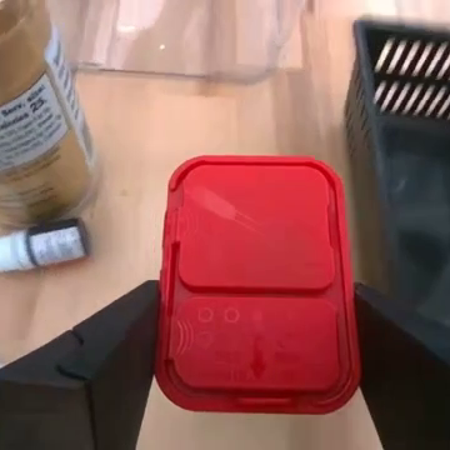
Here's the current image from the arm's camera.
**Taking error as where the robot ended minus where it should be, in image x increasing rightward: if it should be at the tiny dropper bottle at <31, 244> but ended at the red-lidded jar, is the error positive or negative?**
positive

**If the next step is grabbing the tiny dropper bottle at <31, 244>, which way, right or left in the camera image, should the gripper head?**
left

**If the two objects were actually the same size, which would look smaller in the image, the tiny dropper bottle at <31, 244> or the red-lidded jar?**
the tiny dropper bottle

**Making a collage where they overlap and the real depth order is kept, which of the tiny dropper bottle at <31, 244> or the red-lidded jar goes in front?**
the red-lidded jar

